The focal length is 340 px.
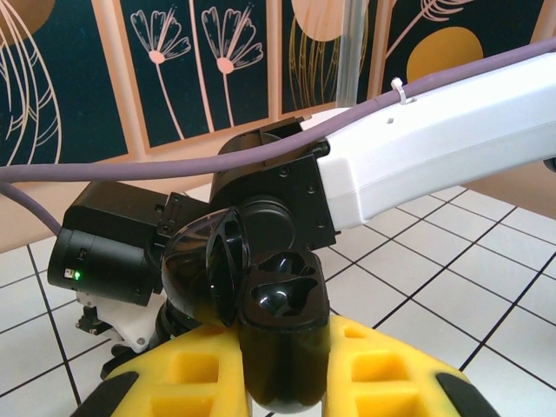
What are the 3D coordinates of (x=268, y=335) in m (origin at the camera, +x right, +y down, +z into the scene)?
(-0.001, 0.025, 0.067)

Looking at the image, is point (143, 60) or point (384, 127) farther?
point (143, 60)

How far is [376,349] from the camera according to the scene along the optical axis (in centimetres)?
7.1

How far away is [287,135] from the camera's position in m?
0.215

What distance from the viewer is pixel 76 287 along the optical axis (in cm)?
20.1

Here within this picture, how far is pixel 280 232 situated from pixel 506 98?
134mm

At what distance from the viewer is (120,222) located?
194 mm

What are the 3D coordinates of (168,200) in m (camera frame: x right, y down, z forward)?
(-0.069, -0.007, 0.221)

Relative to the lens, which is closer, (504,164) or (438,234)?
(504,164)

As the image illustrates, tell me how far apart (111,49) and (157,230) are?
1.693ft

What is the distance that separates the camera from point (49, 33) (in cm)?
51.4

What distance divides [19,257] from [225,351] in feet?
2.135

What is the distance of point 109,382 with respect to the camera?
0.062 metres

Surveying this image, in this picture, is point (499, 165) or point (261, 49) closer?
point (499, 165)

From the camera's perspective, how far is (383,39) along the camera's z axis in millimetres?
862

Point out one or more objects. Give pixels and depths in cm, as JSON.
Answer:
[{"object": "black charging case", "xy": [282, 321], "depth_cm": 6.9}]

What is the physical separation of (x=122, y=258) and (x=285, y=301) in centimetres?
14.9

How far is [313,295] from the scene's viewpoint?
0.077 metres
